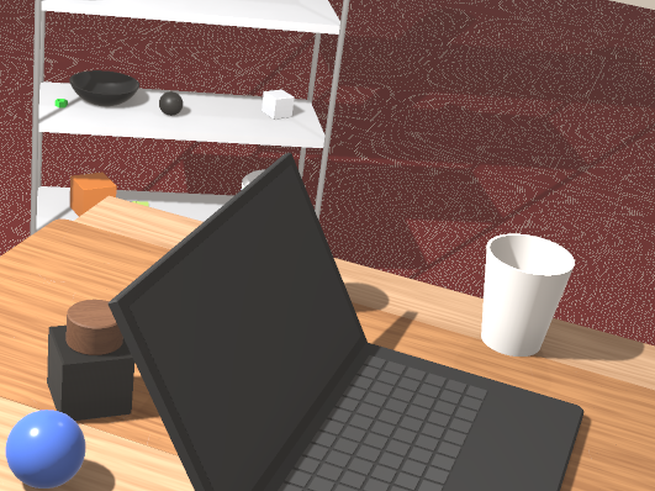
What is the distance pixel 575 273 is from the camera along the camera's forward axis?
2790mm

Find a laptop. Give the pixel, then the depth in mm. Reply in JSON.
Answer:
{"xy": [326, 397], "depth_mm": 1012}

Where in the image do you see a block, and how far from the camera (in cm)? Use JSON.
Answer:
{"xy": [89, 379], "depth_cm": 94.6}

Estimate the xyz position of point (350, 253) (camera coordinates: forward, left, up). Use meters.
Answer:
(2.732, -0.054, -0.018)

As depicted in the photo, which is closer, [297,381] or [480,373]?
[297,381]

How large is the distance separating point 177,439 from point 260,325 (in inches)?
5.96

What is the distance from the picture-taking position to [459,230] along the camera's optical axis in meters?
2.921

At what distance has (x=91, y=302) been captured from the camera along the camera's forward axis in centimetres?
96.5

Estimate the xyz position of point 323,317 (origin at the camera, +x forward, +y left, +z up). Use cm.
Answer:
(104.0, 0.3, -6.3)

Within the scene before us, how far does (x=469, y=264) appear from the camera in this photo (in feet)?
9.052

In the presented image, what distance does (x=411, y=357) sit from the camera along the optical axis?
3.579 feet

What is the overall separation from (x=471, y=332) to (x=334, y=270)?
17.4cm

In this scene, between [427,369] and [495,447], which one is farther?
[427,369]

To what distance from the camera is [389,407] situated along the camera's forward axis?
3.317 ft

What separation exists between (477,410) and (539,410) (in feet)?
0.189

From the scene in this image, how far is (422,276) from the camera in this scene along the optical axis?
105.26 inches

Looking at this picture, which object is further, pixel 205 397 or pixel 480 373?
pixel 480 373

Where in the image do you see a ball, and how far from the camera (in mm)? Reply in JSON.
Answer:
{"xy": [46, 449], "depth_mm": 853}

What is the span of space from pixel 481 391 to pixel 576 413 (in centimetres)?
8.5

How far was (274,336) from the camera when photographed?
95.9cm

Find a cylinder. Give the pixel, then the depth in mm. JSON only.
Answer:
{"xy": [93, 328], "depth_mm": 933}
